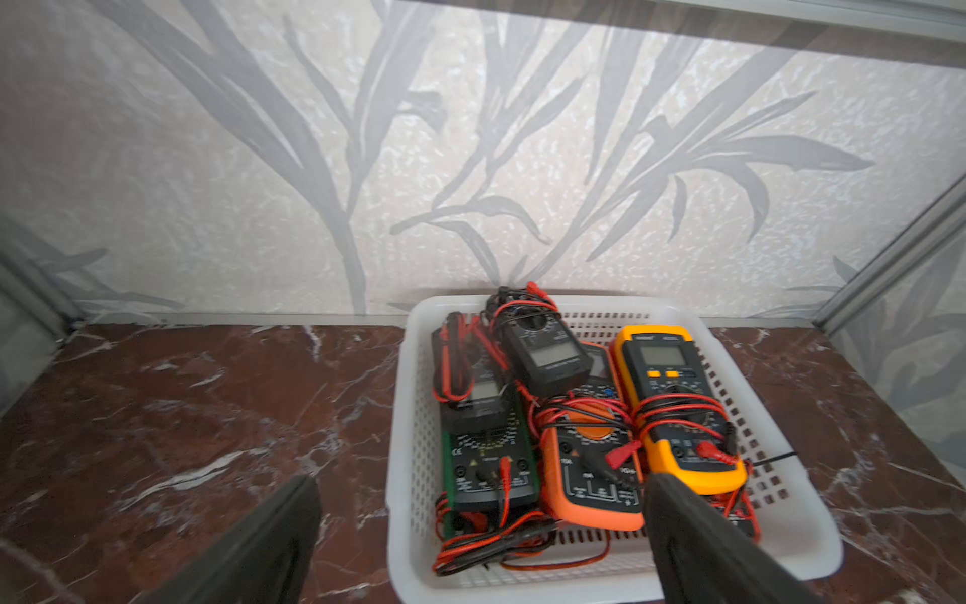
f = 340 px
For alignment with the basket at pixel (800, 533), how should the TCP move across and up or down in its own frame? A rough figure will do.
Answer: right by 0.26 m, down by 0.19 m
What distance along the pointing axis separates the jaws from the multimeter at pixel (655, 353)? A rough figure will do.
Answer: 0.21 m
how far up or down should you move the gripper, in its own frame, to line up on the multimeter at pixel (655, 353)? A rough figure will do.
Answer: down by 0.10 m
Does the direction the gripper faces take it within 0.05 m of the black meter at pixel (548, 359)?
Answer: nope
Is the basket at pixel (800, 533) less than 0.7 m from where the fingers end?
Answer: yep
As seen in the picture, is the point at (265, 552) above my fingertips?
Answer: nope
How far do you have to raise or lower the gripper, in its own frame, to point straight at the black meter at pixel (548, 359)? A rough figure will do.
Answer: down by 0.09 m
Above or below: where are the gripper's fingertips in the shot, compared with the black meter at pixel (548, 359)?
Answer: below
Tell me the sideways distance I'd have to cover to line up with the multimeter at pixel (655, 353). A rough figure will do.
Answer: right by 0.17 m
